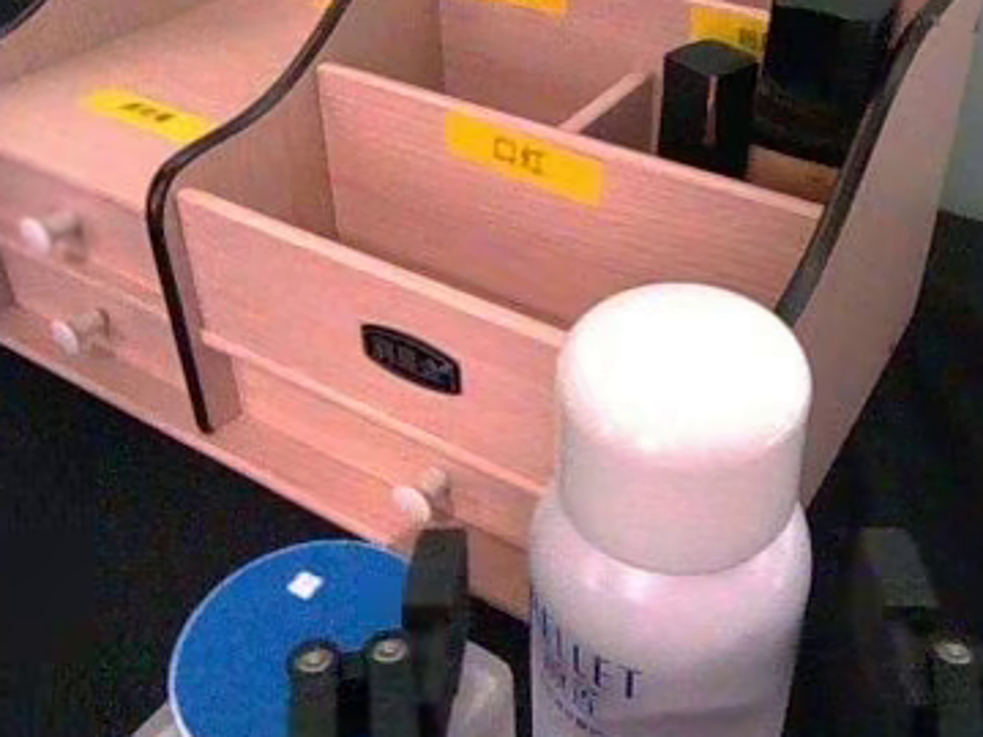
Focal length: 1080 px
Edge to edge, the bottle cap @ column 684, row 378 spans 3.5 cm.
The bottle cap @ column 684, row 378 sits 15.5 cm from the camera.
